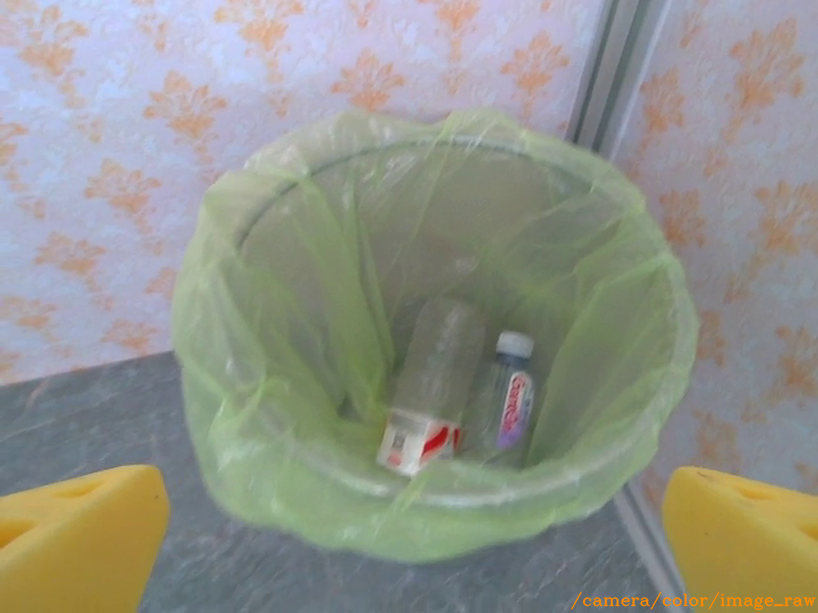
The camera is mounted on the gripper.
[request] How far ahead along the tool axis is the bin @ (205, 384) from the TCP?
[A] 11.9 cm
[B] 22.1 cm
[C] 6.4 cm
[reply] A
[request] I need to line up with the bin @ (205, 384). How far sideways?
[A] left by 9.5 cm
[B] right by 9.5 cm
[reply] A
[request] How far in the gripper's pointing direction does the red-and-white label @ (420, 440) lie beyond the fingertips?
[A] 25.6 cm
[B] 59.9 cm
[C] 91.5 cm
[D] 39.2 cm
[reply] A
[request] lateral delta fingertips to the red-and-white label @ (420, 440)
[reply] Right by 0.5 cm.
